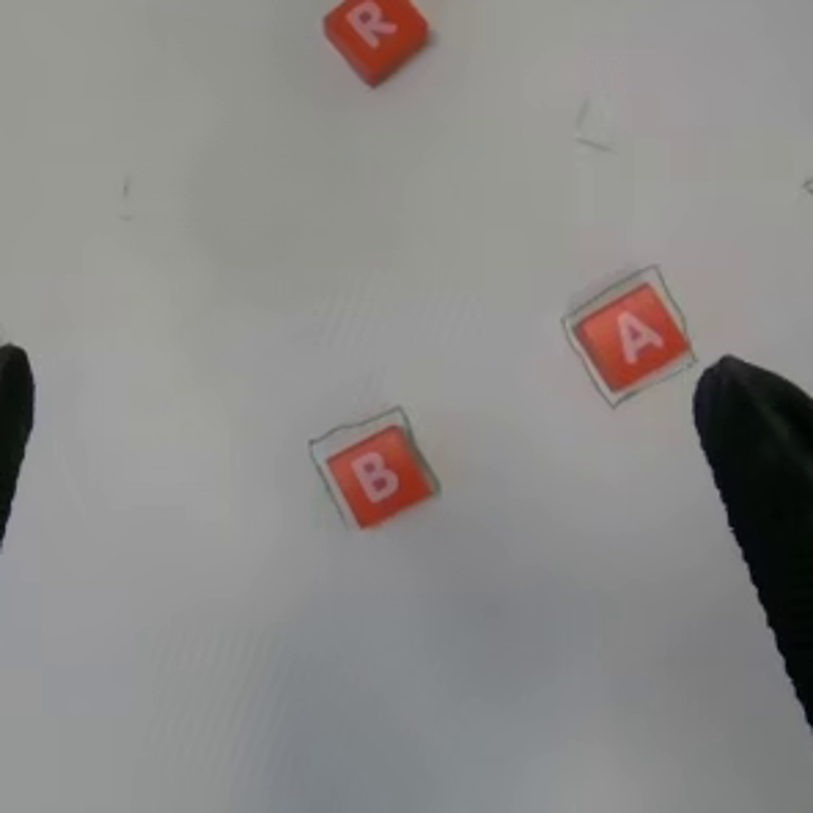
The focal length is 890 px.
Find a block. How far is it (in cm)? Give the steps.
Pixel: (374, 28)
Edges: (346, 56), (408, 2)
Apparent size = sqrt((408 - 346)^2 + (56 - 2)^2) = 82 px
Real size ≈ 3.1 cm
Depth = focal length * real size / apparent size = 890 * 3.1 / 82 = 33.6 cm
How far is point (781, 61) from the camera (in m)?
0.341
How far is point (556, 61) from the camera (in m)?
0.350
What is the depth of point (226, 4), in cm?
36.6
